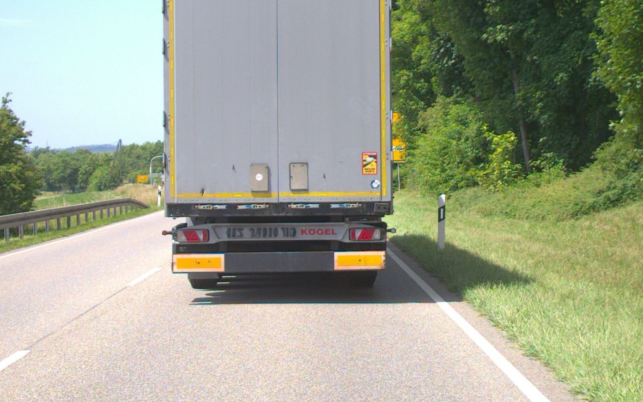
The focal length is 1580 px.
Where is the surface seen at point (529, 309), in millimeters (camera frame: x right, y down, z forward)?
(2060, 1069, 15682)

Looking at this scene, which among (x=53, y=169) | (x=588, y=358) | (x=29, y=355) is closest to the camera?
(x=588, y=358)

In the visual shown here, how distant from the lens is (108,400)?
10535mm

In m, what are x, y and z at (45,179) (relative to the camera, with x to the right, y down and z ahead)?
(-8.09, -0.61, 46.48)

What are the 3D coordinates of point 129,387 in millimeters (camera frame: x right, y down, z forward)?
(-1343, 1299, 11097)

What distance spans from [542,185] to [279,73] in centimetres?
3121

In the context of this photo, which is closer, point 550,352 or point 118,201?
point 550,352

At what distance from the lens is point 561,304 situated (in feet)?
52.2

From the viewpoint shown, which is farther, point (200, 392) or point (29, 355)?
point (29, 355)

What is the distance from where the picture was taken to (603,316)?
15363 millimetres

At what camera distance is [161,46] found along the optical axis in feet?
55.4

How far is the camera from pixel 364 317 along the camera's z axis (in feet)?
53.9

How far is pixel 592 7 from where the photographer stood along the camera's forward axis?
1997 inches

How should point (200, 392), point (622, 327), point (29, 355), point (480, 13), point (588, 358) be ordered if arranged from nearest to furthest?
1. point (200, 392)
2. point (588, 358)
3. point (29, 355)
4. point (622, 327)
5. point (480, 13)

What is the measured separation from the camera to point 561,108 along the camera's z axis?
167 ft

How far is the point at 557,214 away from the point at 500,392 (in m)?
31.4

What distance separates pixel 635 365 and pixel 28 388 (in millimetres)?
4377

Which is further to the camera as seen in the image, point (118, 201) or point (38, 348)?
point (118, 201)

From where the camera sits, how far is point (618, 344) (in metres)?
12.8

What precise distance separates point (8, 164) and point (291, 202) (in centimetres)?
2895

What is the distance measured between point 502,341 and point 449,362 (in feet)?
5.27

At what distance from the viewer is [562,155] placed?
170 ft

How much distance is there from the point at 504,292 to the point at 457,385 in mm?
6485
